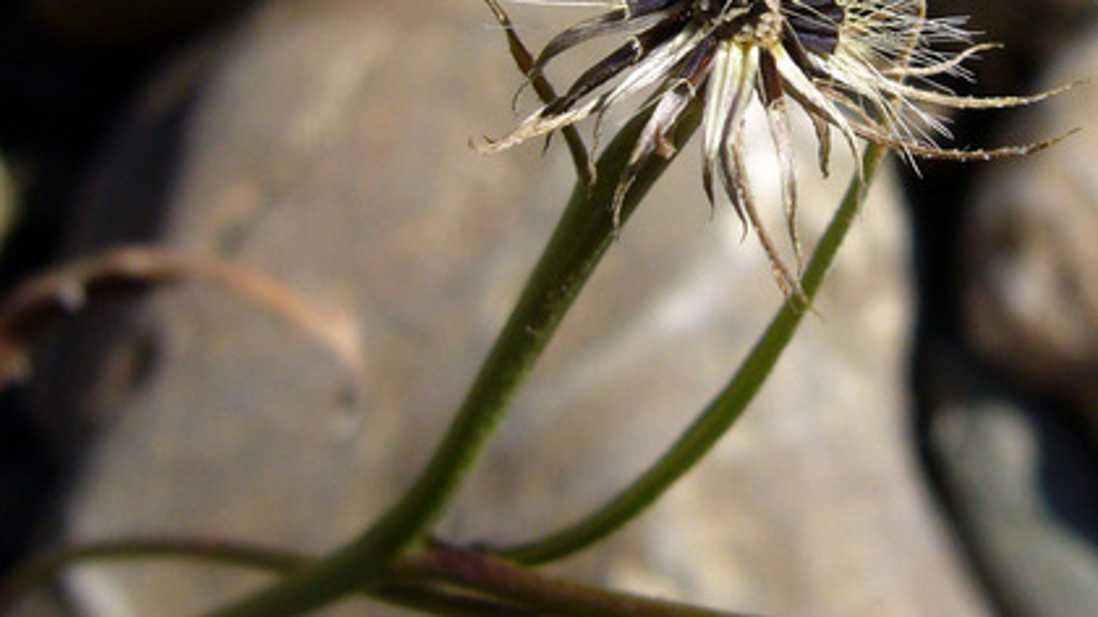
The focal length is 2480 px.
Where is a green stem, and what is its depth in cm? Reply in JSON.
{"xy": [717, 409], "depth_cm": 7.7}
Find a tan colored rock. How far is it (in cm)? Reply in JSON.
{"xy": [599, 403], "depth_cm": 14.4}
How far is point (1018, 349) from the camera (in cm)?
17.1
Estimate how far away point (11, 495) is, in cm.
17.7
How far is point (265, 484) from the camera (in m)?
0.14
